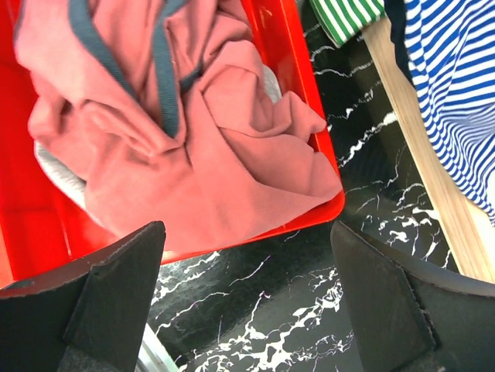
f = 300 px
Determine if the red tray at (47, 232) is positioned left of the end effector. Return JSON.
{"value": true}
Please estimate the fingertips' distance from the fabric at (224, 167). Use meters. Return JSON.
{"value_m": 0.07}
How far does the camera sit from the striped cloth at (459, 49)? Use meters. Return JSON.
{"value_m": 0.22}
